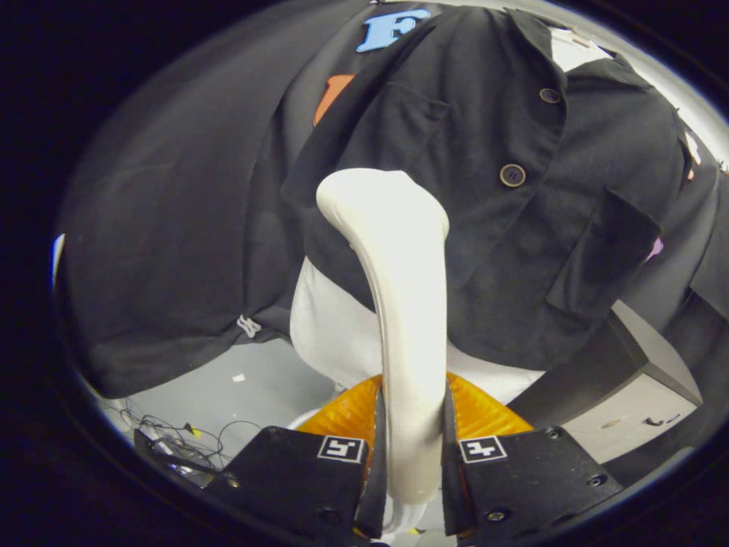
Operator: distance between the garment steamer near x=397, y=304 and the dark button-up jacket near x=503, y=228? Answer in centimetres. A rough figure will do.
Robot: About 14 cm, straight-line.
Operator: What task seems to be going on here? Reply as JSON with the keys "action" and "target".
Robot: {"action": "steaming", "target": "dark jacket"}
Operator: Does the garment steamer near x=397, y=304 lie beyond 20 cm of the camera? (yes/no)
Robot: no
Operator: Can you tell if the dark button-up jacket near x=503, y=228 is closer to the camera than pixel x=375, y=393? (yes/no)
Robot: no
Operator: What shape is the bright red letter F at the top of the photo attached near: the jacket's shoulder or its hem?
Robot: The shoulder, but the F is blue, not red.
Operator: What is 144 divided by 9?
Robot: 16
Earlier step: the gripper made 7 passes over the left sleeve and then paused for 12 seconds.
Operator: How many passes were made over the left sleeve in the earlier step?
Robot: The gripper made 7 passes over the left sleeve.
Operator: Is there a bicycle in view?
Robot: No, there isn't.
Operator: Depth check: which is nearer the camera, the spot near x=336, y=334 or pixel x=241, y=143?
Robot: The spot near x=336, y=334.
